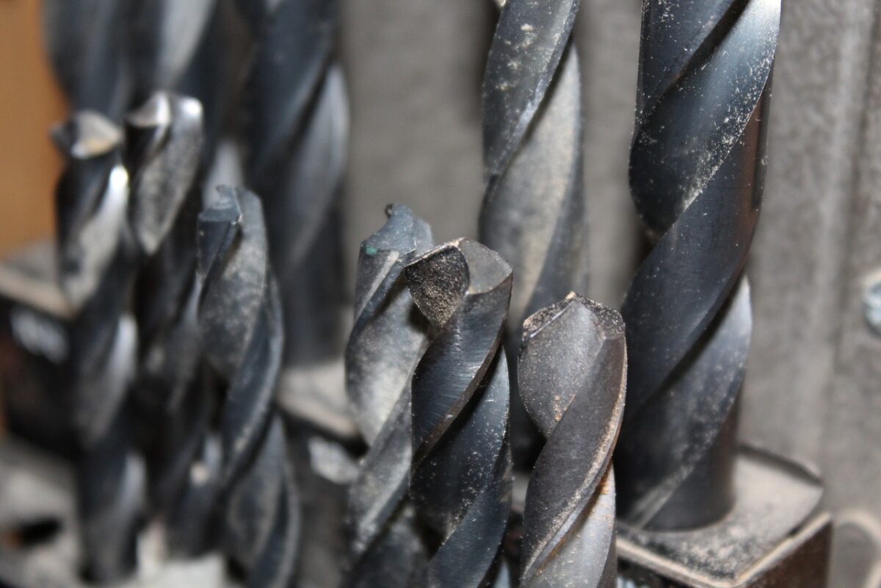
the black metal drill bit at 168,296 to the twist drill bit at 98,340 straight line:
0.6 inches
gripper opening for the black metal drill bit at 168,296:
0.2 inches
